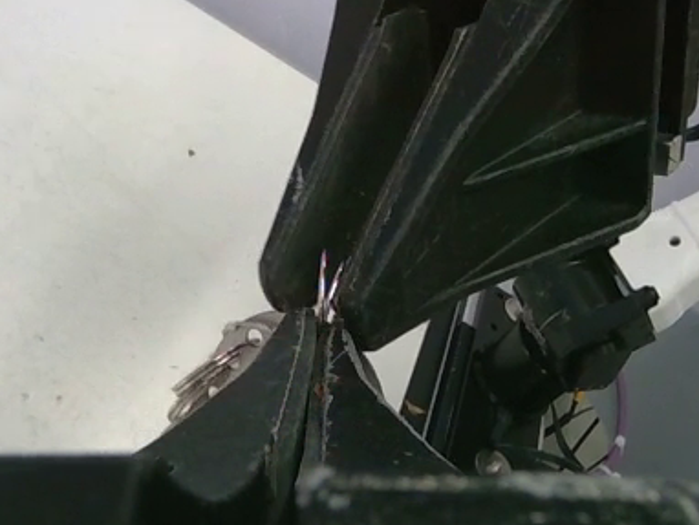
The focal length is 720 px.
Is the camera closer to the surface at (x=447, y=30) than to the surface at (x=258, y=44)?
[A] No
[B] Yes

B

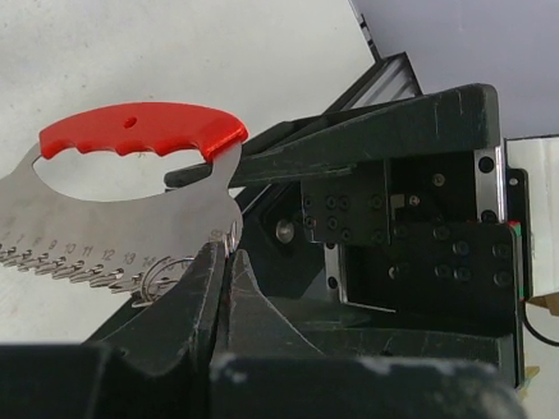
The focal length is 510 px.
Is the camera closer to the surface at (x=404, y=327) than to the surface at (x=51, y=115)?
[A] No
[B] Yes

B

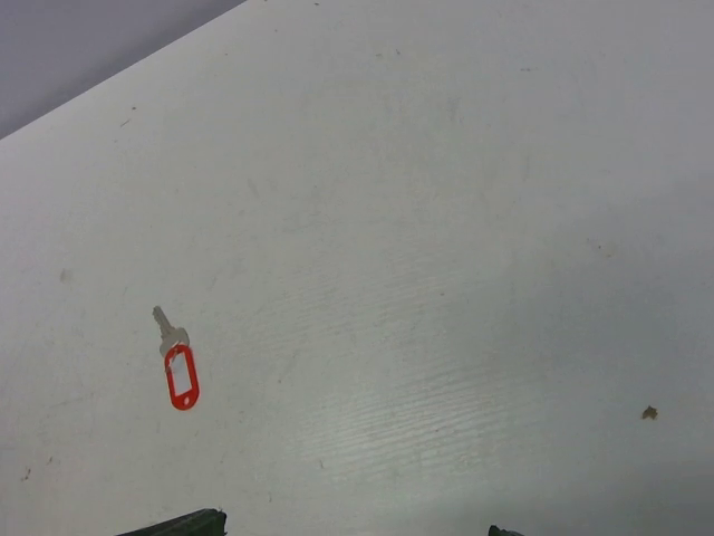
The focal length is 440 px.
Is the camera closer to the surface at (x=347, y=142) than to the surface at (x=194, y=56)?
[A] Yes
[B] No

A

